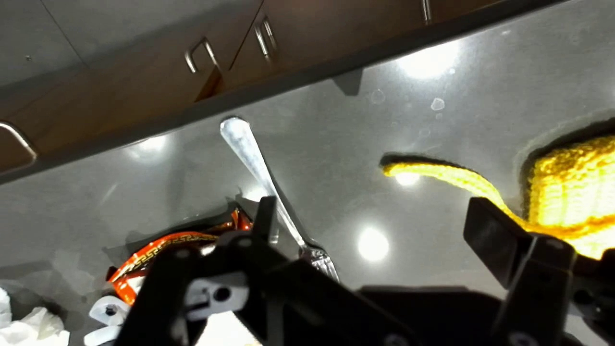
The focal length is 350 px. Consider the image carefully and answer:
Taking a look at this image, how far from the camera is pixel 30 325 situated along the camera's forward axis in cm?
35.0

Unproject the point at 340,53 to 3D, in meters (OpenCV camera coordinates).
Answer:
(0.022, -0.085, 0.246)

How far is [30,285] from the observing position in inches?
13.79

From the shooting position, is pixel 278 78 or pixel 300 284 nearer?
pixel 300 284

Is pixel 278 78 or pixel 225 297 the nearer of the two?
pixel 225 297

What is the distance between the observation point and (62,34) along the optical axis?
1.098m

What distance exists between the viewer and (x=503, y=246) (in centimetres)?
13.2

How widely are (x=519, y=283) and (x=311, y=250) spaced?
236 mm

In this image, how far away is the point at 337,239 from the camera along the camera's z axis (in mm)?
313

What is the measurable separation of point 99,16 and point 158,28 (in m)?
0.176

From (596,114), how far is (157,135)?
314 millimetres

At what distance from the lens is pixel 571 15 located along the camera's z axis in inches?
8.42

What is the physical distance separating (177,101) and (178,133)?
11.3 cm

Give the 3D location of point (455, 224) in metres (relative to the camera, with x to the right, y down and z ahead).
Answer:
(0.126, 0.044, 0.305)

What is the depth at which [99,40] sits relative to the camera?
110.6cm

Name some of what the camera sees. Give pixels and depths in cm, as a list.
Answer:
- fork [252, 156]: 26.3 cm

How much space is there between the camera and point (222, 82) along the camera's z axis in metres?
0.390

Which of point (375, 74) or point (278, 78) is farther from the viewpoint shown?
point (278, 78)
